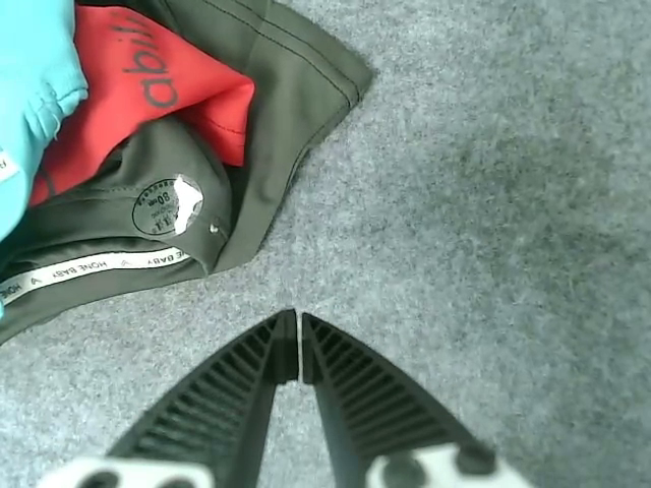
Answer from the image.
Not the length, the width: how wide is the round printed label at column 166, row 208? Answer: 0.030 m
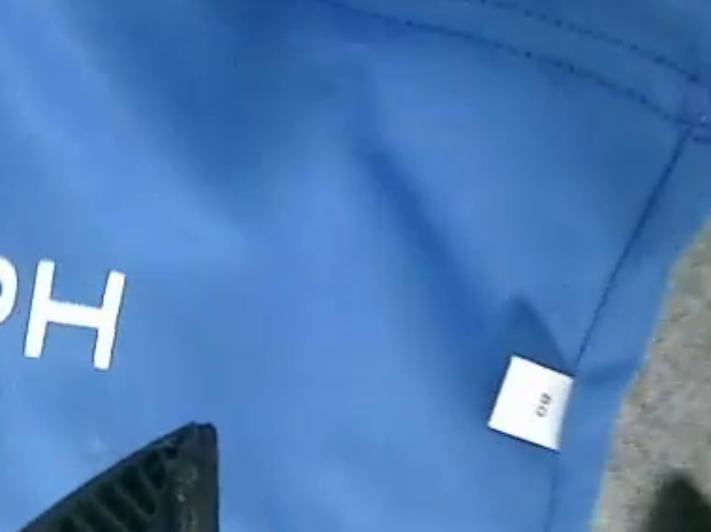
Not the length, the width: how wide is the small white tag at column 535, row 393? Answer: 0.015 m
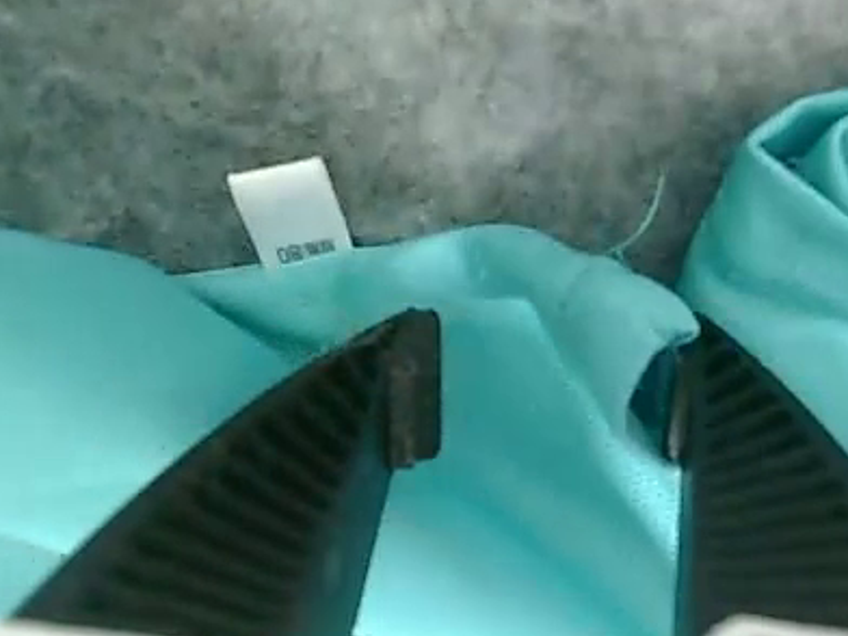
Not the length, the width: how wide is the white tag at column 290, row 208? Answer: 0.014 m
